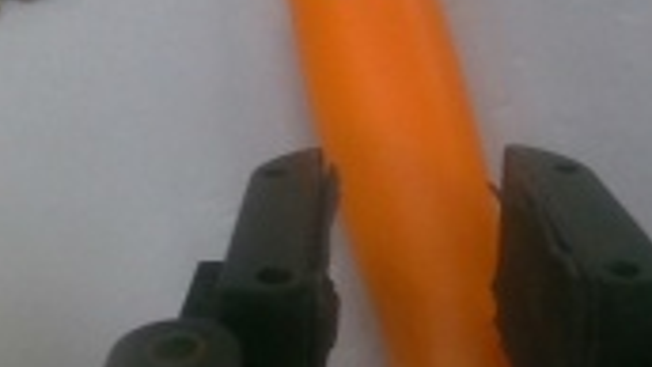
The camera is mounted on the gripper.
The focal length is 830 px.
Does the surface at [494, 5] or the orange brush handle at [403, 168] sit farther from the camera? Answer: the surface at [494, 5]
Which is the far one, the surface at [445, 225] or the surface at [17, 285]? Answer: the surface at [17, 285]
Of the surface at [214, 331] and the surface at [543, 13], is the latter farther from the camera? Answer: yep
